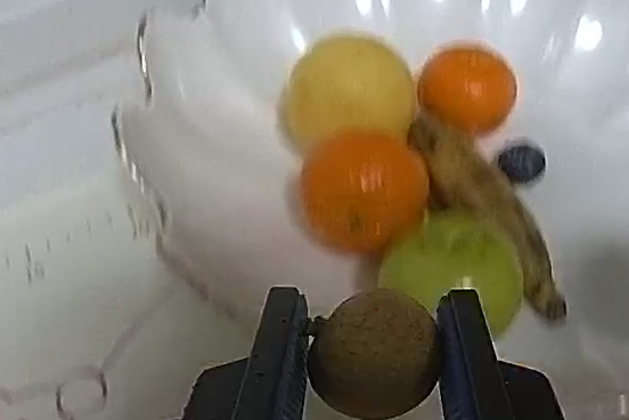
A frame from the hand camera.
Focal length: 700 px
Operator: Does the width of the small brown round fruit at pixel (x=376, y=347) exceed 4 cm? (Y/N)
Robot: N
Operator: With respect to the green fruit at pixel (x=458, y=250), where is the small brown round fruit at pixel (x=376, y=347) in depth from the camera: closer or farther?
Robot: closer
